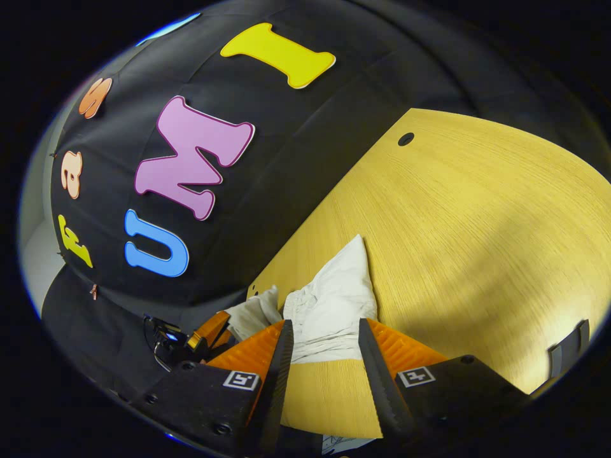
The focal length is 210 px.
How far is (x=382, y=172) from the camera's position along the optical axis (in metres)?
0.504

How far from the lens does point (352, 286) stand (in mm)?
321

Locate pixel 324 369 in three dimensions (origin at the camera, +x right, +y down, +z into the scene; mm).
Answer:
(33, 313, 307)

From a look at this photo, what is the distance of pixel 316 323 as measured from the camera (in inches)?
12.93

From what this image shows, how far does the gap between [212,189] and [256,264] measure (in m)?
0.402

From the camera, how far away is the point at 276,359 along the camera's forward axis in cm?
9.2

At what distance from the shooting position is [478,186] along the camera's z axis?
0.754ft

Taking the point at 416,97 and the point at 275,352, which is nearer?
the point at 275,352

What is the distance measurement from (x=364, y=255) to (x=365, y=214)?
0.489ft

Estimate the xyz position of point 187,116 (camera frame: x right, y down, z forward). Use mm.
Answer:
(-345, -367, 426)

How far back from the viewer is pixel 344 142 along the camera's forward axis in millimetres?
595

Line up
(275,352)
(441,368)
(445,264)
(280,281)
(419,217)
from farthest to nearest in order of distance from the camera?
(280,281) > (419,217) > (445,264) > (275,352) > (441,368)

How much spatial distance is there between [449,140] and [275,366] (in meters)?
0.506

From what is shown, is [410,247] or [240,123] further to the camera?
[240,123]

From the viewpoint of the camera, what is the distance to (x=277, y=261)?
0.823 meters

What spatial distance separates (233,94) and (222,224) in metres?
0.484

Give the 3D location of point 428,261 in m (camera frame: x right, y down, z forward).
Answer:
(0.187, 0.056, 0.265)

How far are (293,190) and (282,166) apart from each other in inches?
4.02

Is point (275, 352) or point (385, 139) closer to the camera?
point (275, 352)

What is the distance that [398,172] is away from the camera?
1.445 feet

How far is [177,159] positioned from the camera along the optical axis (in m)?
0.494

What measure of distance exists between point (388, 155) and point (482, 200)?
35.1 centimetres

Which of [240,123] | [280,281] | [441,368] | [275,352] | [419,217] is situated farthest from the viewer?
[280,281]
